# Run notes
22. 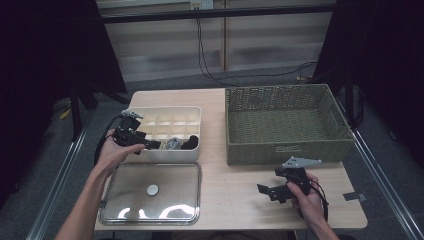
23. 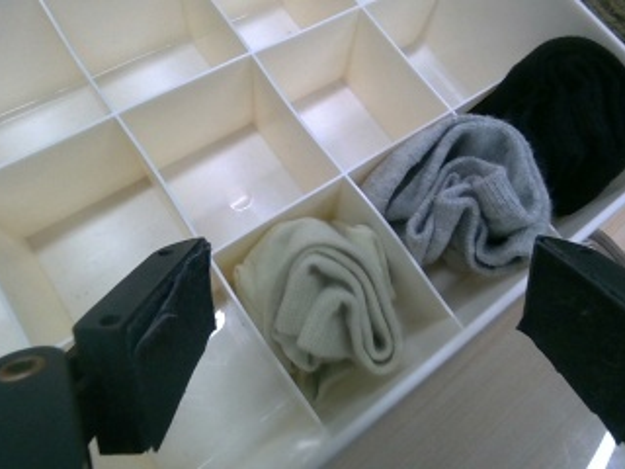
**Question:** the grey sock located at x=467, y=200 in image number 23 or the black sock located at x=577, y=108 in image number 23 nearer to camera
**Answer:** The grey sock

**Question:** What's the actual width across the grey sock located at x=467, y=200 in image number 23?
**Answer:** About 5.2 cm

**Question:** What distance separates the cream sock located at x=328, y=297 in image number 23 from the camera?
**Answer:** About 11.7 cm

